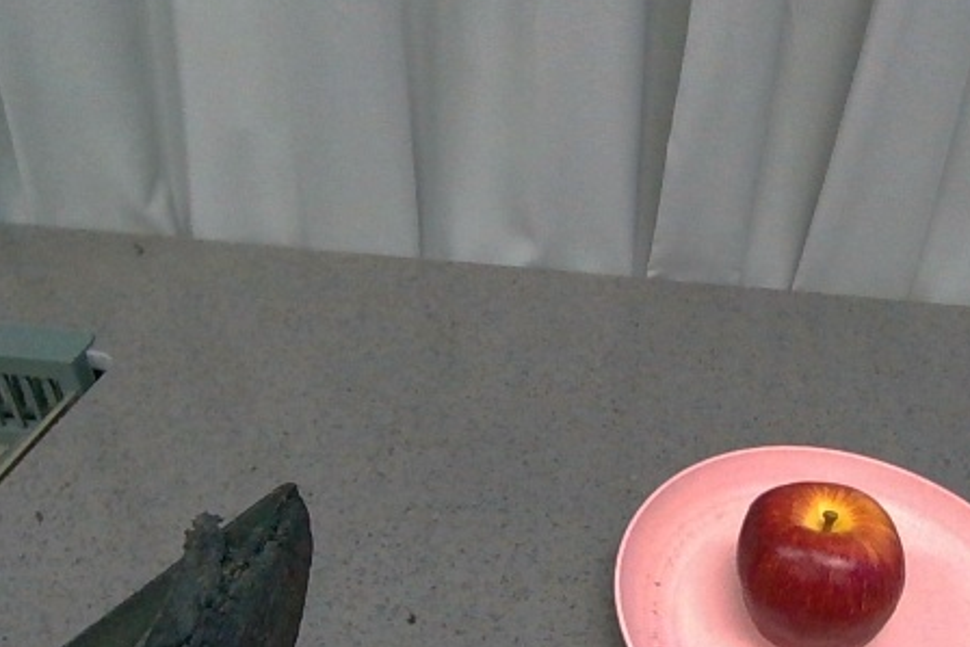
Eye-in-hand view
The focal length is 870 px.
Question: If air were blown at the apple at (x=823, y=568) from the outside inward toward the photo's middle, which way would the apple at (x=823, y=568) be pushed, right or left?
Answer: left

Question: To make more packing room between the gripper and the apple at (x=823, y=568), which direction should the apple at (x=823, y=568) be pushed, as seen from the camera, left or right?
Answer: right

